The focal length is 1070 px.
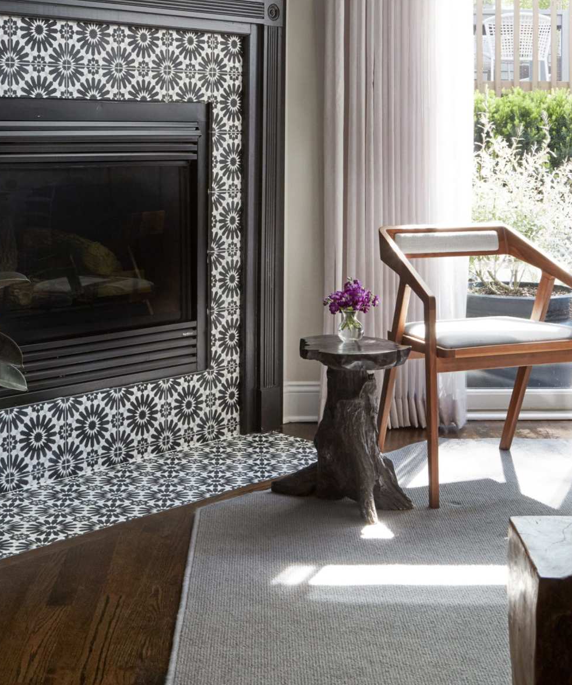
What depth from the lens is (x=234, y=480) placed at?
3.40 meters

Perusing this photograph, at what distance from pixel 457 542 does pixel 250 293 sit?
4.45 feet

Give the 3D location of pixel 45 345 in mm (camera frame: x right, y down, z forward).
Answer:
(-744, 8, 3299)

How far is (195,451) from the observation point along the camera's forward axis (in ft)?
12.1

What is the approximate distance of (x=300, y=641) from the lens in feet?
7.33

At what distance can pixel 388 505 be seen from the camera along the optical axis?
3.13 m

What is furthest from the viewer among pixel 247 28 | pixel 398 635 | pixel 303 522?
pixel 247 28

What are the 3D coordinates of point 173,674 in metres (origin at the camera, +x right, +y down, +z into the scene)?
(-0.22, 0.63, 2.07)

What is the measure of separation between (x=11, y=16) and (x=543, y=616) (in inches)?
90.9

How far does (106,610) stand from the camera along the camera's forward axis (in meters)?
2.39

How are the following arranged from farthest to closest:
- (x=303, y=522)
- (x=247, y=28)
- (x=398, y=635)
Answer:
(x=247, y=28)
(x=303, y=522)
(x=398, y=635)

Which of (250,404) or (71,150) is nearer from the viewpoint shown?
(71,150)

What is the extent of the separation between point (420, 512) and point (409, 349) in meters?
0.47

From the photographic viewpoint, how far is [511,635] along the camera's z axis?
1758 mm

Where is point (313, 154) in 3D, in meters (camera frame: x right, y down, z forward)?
(0.11, -0.72, 4.11)

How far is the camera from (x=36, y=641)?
2.22m

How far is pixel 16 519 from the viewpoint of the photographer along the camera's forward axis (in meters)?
2.97

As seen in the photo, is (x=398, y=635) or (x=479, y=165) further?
(x=479, y=165)

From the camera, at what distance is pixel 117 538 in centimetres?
286

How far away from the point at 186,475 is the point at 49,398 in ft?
1.64

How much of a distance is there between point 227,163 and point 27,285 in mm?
877

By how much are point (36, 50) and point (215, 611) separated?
1.72 metres

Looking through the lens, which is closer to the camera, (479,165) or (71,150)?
(71,150)
